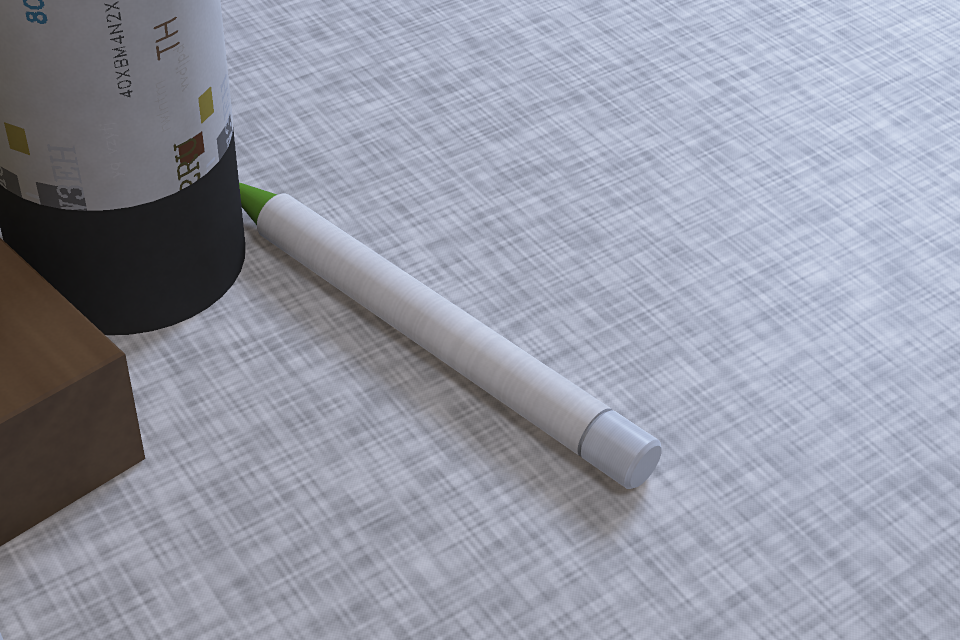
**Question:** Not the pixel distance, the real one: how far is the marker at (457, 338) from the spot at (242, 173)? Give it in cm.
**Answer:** 9.8

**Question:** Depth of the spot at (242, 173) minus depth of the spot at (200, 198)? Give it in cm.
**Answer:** 6.2

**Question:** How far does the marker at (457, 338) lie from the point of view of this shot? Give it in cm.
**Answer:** 35.4

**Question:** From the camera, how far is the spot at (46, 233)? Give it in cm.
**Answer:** 34.8

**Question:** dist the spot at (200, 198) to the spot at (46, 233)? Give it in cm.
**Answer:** 3.6

